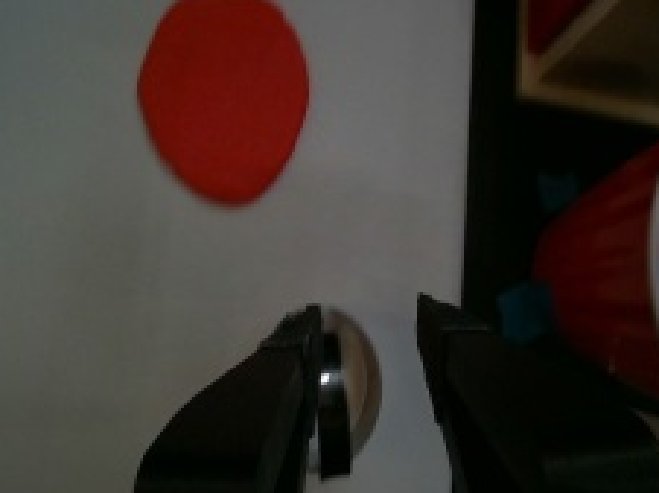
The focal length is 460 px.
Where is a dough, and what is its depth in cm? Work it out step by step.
Location: (225, 94)
Opposite edges: (138, 99), (307, 99)
Span in pixels = 307 − 138 = 169 px
Physical span ≈ 8.2 cm
Depth = focal length × physical span ÷ span in pixels = 460 × 8.2 ÷ 169 = 22.3 cm
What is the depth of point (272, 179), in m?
0.229
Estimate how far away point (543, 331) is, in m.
0.248
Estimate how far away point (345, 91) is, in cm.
23.8
